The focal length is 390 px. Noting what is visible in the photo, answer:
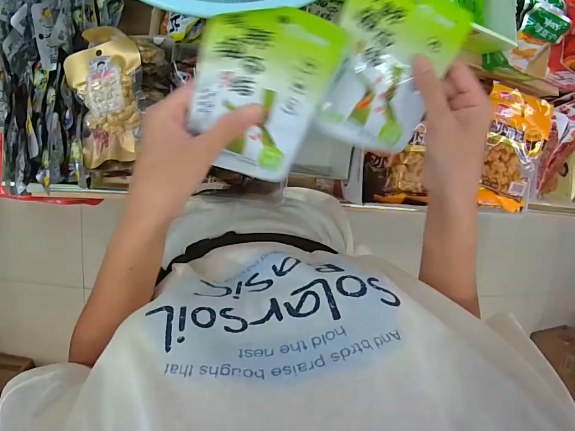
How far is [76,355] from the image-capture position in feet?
1.11

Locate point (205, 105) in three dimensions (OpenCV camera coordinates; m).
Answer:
(-0.065, -0.089, 0.297)

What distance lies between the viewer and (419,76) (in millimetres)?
294

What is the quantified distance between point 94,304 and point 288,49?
0.28 m

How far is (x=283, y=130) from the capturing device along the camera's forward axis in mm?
317

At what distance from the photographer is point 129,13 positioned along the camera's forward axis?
0.51 metres

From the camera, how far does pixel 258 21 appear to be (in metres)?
0.25

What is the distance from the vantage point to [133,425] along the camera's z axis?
179 millimetres

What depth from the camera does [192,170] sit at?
0.29 m

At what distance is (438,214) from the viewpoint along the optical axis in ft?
1.05

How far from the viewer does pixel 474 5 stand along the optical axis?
15.54 inches

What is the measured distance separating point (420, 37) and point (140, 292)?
326mm

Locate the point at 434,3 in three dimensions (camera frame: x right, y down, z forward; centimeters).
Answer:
(12.0, -16.8, 25.5)

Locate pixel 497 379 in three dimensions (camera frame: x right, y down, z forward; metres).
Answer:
(0.138, 0.105, 0.205)
